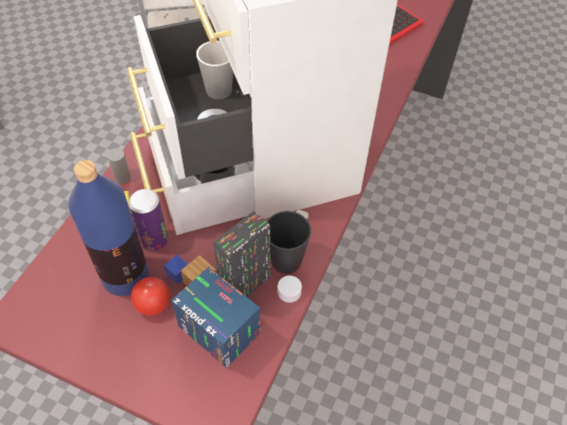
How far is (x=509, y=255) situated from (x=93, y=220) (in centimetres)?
170.0

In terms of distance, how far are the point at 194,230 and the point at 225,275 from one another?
199mm

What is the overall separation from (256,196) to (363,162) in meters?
0.219

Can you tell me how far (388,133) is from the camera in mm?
1375

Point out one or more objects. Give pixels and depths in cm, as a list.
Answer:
- block [175, 268]: 112.3 cm
- cap [289, 289]: 111.3 cm

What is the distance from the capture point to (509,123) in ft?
8.555

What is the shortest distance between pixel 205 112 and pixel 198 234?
240 millimetres

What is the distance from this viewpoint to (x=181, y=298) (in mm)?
1011

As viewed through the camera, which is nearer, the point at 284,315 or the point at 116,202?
the point at 116,202

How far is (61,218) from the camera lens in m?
2.280

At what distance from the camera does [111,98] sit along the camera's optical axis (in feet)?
8.708

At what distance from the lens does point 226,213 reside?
1.196 m

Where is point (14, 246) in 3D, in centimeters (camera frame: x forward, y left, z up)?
(220.4, 96.4, -12.2)

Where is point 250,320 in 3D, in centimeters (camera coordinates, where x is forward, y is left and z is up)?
(100.5, 5.4, -17.8)

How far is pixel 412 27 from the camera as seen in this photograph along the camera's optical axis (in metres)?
1.577

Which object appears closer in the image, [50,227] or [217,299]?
[217,299]

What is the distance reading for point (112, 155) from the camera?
1227 mm

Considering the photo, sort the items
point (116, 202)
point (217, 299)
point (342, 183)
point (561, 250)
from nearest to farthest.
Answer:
point (116, 202) < point (217, 299) < point (342, 183) < point (561, 250)
